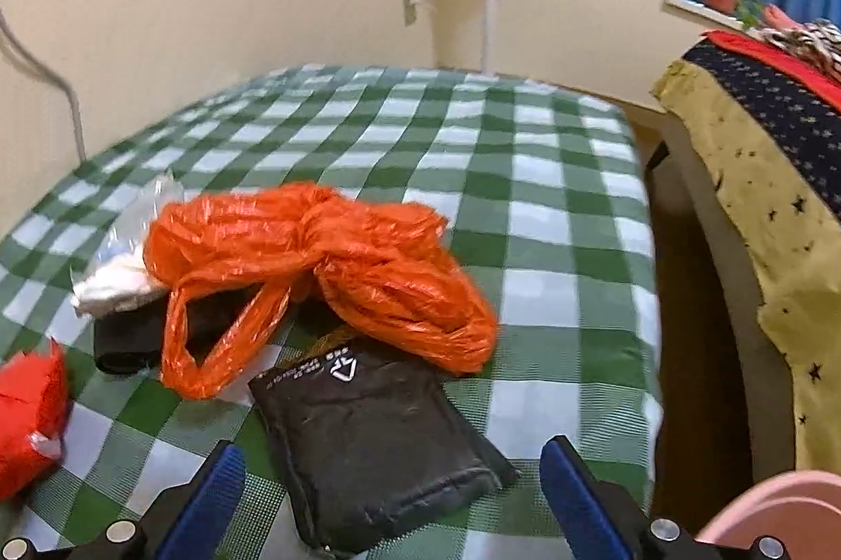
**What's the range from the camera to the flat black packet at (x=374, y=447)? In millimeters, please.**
136

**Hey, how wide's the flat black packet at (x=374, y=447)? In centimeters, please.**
6.4

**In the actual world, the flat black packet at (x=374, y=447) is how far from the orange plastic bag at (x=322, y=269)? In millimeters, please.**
65

